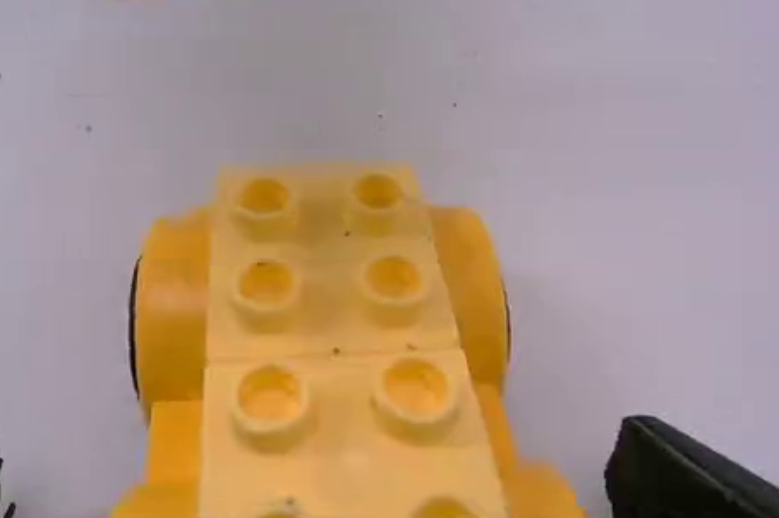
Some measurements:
### Needed: the hand-frame displacement taking the fingertips to the block near column 323, row 251. Give it in inches.
0.1 in to the right / 1.1 in up / 0.5 in forward.

